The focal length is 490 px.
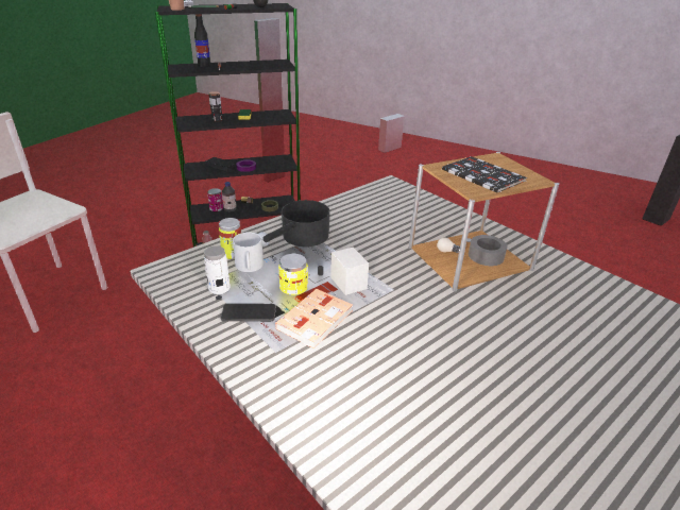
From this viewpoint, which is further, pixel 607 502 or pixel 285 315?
pixel 285 315

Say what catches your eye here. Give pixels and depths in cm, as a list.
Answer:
- phone (249, 312): 136.3 cm
- jar (228, 234): 154.0 cm
- book (485, 174): 145.0 cm

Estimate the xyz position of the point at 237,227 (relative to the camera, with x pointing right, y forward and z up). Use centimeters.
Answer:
(-32.8, 155.0, 8.7)

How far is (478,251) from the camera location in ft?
5.205

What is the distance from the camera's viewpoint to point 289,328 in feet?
4.238

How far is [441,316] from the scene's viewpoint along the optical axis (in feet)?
4.564

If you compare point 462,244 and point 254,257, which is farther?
point 254,257

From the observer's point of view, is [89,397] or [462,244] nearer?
[462,244]

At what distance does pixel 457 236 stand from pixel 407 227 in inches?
7.10

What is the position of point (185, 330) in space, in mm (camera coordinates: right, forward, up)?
(-418, 1306, -206)

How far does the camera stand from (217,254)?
1.374 meters

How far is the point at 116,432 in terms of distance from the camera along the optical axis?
1.771 m

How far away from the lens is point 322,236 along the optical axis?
1.683 meters

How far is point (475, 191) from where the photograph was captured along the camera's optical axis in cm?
137.5

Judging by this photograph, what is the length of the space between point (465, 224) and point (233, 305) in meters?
0.692

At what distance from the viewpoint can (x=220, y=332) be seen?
4.288 feet

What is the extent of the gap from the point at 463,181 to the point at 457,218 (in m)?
0.457

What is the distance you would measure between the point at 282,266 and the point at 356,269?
216mm
